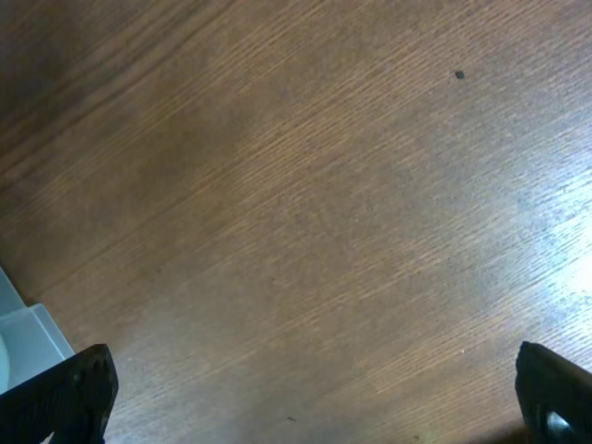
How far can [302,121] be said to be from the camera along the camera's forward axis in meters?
0.226

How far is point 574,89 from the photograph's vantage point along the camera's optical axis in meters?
0.201

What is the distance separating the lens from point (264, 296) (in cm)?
25.1

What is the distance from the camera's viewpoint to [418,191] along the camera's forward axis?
22.4 centimetres

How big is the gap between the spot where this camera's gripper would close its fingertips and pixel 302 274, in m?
0.150

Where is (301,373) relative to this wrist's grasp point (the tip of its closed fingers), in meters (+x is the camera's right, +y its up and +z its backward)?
(0.001, -0.063, -0.164)

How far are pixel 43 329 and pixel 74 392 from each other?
0.782 ft

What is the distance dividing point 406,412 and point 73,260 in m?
0.238

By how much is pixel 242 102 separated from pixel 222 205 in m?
0.061

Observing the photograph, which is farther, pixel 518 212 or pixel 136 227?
pixel 136 227

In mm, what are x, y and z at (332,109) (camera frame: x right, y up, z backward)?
(20, 63, -222)

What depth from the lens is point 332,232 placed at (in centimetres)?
23.6

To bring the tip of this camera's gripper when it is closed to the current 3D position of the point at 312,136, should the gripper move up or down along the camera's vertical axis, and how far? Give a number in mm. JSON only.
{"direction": "up", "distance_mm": 83}

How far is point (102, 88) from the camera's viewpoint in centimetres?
24.0

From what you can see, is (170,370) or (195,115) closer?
(195,115)

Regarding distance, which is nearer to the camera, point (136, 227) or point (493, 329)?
point (493, 329)

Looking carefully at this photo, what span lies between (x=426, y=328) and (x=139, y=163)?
0.201m

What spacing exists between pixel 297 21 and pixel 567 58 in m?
0.141

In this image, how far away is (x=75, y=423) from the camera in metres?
0.083

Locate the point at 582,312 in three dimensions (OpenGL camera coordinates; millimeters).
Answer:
(165, -52, -223)

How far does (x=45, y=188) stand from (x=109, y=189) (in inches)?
1.77

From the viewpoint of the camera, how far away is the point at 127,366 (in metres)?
0.278

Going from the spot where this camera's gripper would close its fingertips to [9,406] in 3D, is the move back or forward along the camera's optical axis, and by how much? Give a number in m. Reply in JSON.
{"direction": "back", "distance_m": 0.028}

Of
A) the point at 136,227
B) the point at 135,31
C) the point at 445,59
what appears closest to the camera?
the point at 445,59

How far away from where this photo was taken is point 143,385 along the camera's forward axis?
0.916ft

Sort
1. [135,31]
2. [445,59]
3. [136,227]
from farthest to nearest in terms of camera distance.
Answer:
[136,227] > [135,31] > [445,59]

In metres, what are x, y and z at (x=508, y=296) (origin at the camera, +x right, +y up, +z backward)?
(0.124, -0.043, -0.228)
